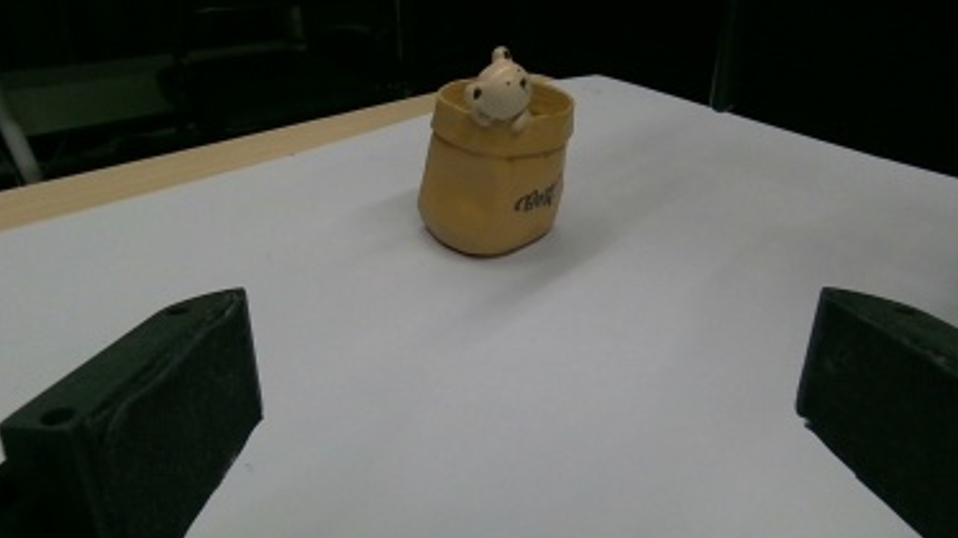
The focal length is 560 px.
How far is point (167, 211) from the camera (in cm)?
32.3
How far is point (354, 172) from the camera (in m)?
0.386
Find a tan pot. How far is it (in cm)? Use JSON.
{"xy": [498, 172], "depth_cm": 27.9}
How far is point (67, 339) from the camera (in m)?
0.229
